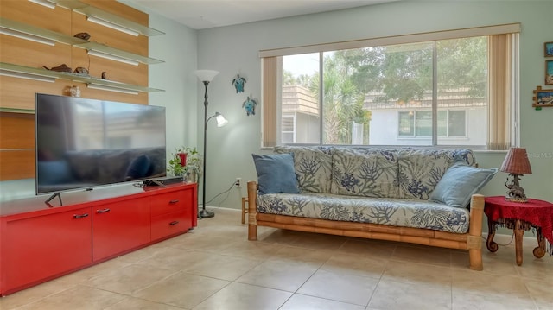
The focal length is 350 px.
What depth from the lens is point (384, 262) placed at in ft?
9.34

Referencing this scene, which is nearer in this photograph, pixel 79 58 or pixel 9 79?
pixel 9 79

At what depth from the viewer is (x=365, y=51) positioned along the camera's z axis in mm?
4078

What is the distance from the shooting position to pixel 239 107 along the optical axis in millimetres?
4680

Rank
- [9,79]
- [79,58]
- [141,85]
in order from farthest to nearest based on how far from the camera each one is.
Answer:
[141,85]
[79,58]
[9,79]

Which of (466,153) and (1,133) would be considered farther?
(466,153)

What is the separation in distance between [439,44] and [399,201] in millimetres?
1792

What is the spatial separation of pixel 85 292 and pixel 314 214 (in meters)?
1.87

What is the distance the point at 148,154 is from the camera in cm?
347

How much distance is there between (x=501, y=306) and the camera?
2.10 metres

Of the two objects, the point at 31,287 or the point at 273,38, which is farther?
the point at 273,38

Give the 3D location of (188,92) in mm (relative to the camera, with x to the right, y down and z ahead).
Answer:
(-1198, -850, 4773)

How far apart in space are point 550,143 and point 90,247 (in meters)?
4.19

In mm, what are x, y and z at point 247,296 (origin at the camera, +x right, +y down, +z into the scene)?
(-185, 904, 2229)

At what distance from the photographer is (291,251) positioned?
10.3ft

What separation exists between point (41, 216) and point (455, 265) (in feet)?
10.2

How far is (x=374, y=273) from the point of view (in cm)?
262

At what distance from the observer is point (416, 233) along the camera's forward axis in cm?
284

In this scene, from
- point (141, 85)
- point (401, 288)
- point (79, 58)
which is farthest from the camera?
point (141, 85)

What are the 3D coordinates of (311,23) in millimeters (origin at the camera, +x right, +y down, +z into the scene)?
(425, -1596, 4246)

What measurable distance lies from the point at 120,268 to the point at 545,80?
4.13 meters

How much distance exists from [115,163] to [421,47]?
3346 millimetres

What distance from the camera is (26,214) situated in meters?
2.30
